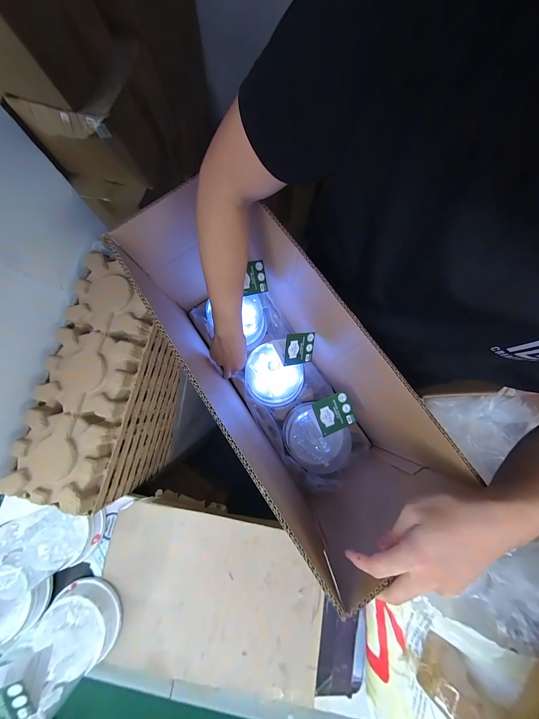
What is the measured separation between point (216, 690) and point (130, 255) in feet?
2.81

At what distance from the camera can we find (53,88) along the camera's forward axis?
2.942ft

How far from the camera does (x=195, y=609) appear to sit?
1.617ft

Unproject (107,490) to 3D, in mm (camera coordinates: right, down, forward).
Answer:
(-338, 271, 475)

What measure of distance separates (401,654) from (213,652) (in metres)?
0.37

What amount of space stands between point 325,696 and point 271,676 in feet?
0.37

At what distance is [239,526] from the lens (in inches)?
20.74

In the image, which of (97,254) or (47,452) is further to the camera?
(97,254)

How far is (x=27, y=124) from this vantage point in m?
1.04

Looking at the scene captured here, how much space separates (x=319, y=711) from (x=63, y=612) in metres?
0.55

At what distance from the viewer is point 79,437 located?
452mm

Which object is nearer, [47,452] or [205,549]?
[47,452]

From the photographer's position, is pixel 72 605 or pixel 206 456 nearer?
pixel 72 605

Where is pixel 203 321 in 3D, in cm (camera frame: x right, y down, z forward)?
(-17.6, -10.1, 60.6)

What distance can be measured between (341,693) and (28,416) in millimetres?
852

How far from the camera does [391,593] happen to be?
0.746ft

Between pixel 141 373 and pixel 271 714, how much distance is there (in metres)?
0.73

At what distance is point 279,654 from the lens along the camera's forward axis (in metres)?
0.48

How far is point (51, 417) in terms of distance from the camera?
0.47 meters

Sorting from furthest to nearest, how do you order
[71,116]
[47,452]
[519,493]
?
[71,116] → [47,452] → [519,493]

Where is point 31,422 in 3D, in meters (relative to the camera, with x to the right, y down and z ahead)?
(-0.483, 0.128, 0.463)

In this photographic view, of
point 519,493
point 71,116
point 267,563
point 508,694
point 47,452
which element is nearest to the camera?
point 519,493

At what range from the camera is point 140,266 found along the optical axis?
1.315 ft
